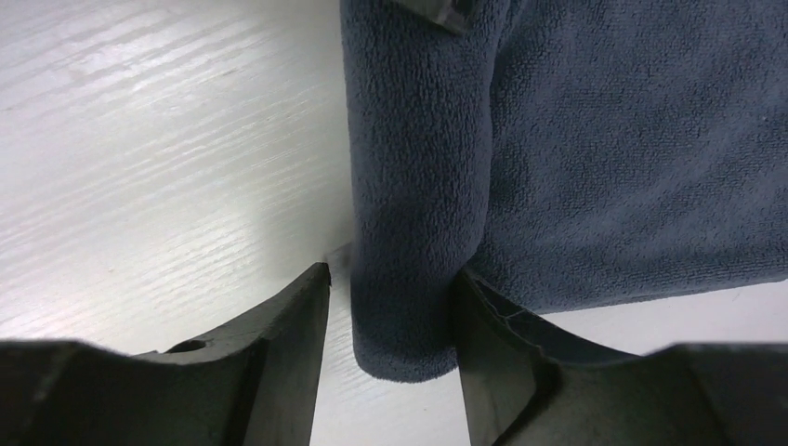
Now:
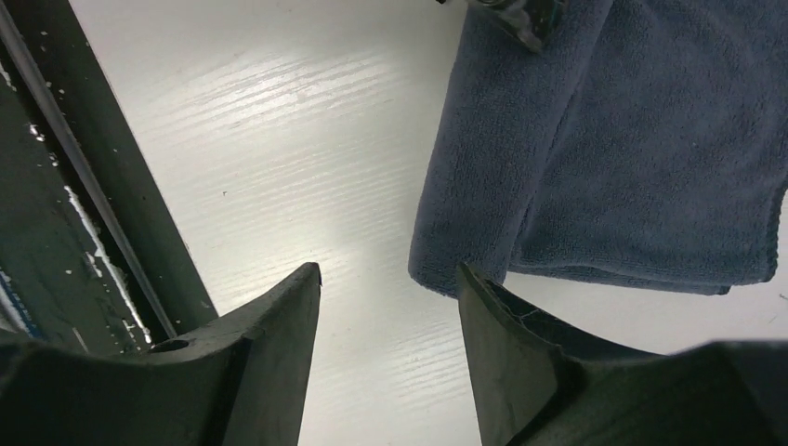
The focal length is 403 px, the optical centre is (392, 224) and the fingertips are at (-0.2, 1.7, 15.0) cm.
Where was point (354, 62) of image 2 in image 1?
[159, 10]
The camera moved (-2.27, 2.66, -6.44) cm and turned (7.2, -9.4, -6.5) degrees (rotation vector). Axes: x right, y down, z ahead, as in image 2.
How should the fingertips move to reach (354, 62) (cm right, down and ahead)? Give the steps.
Match in image 1: (159, 10)
Lens distortion: small
Corrected for the turn = (159, 10) rotated by (-7.2, 9.4, 6.5) degrees = (269, 65)
Parallax in x = 269 - 354 = -85 px
Pixels from centre = 269 - 392 = -123 px
Depth = (focal length × move right - pixels from centre × move ahead) / parallax = (403 × (-2.27) - (-123) × (-6.44)) / (-85) = (-914.81 - 792.12) / (-85) = -1706.93 / (-85) = 20.1 cm
Right of the camera = (x - centre x) × depth / focal length = (354 - 392) × 20.1 / 403 = -1.9 cm
Down from the camera = (y - centre y) × depth / focal length = (62 - 224) × 20.1 / 403 = -8.1 cm
From the fingertips = (right, down, depth) - fingertips = (-1.9, -8.1, 20.1) - (-0.2, 1.7, 15.0) = (-1.7, -9.8, 5.1) cm
Between the fingers? no
